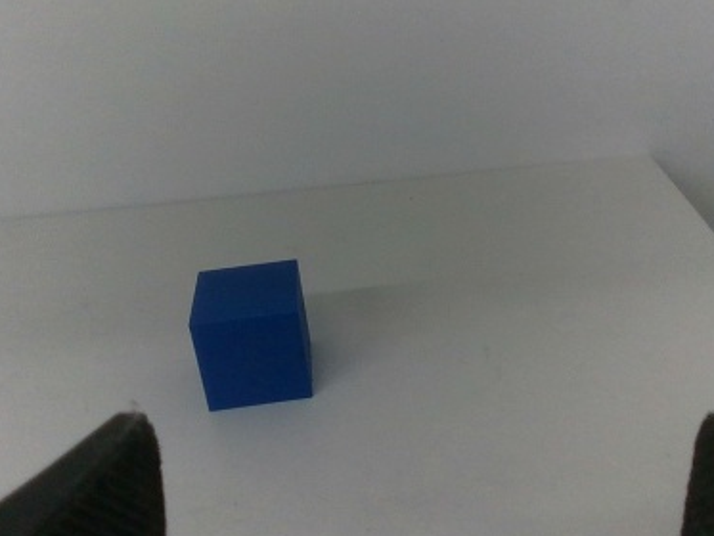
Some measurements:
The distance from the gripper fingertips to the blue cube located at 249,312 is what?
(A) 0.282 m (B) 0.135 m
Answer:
(A)
